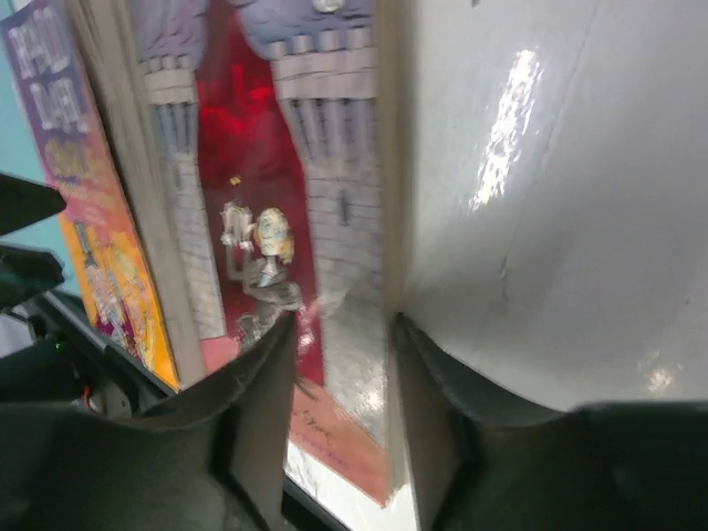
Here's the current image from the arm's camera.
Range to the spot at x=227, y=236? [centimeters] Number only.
19
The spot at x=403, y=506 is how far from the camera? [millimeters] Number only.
188
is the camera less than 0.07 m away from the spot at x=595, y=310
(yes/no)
No.
